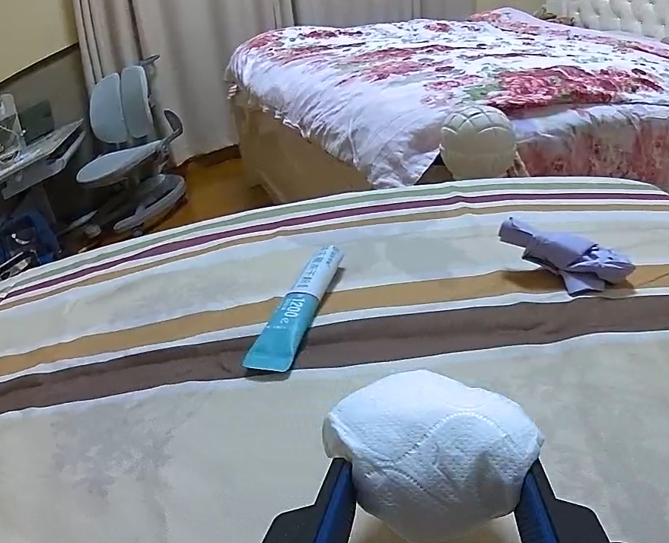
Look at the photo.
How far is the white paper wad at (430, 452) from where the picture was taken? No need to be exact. About 4in.
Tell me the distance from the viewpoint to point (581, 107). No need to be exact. It's roughly 24in from the lens.
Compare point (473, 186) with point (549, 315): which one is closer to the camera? Pretty sure it's point (549, 315).
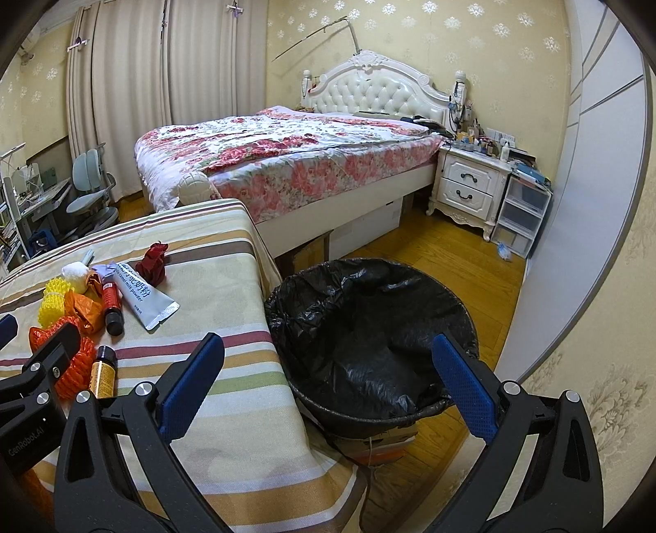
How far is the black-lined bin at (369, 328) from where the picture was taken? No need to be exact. About 16in.
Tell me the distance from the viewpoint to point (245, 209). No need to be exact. It's roughly 16in from the lens.
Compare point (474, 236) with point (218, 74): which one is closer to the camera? Pretty sure it's point (474, 236).
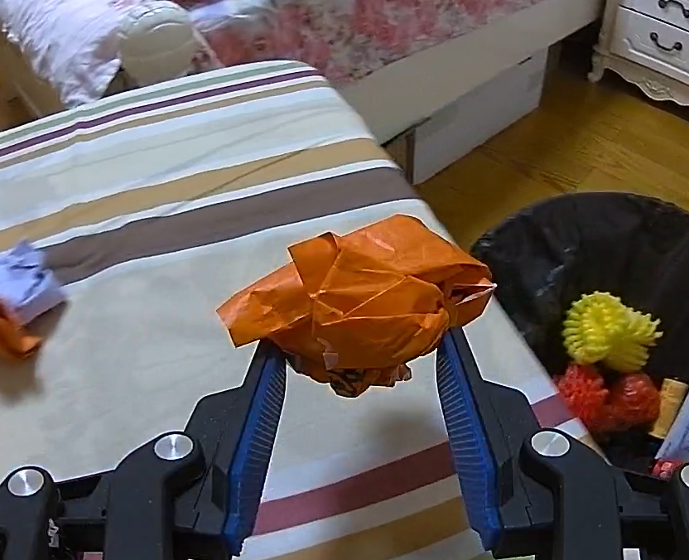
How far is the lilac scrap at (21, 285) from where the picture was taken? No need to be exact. About 8in.
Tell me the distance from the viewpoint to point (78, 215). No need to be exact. It's roughly 10in from the lens.
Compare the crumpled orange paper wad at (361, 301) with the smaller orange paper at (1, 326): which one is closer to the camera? Pretty sure it's the crumpled orange paper wad.
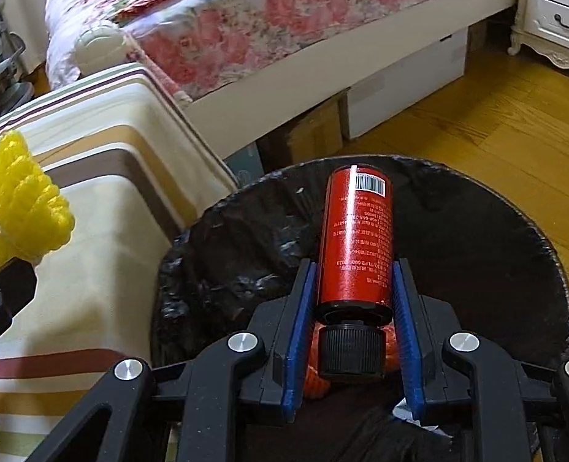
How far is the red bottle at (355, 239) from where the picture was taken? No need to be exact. About 4in.
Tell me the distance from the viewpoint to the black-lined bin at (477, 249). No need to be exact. It's roughly 10in from the lens.
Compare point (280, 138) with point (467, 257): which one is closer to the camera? Pretty sure it's point (467, 257).
